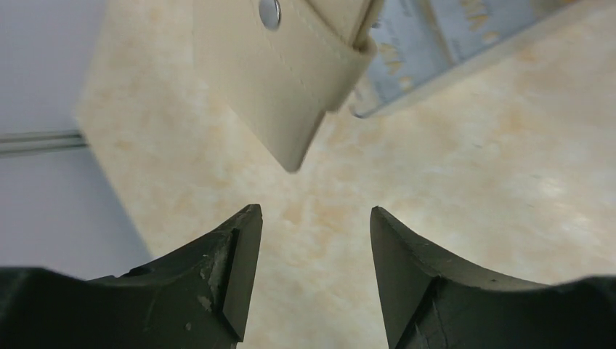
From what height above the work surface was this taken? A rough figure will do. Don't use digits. twenty-eight centimetres
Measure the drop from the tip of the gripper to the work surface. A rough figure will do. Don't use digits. sixteen centimetres
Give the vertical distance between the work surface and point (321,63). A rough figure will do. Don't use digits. twenty centimetres
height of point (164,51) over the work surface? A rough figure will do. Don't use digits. zero centimetres
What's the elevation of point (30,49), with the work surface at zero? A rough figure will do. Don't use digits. eight centimetres
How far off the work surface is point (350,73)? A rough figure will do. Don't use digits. twenty centimetres
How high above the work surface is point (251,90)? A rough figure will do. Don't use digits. nineteen centimetres
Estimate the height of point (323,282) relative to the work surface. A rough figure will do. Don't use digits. zero centimetres
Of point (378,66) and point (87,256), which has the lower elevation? point (378,66)
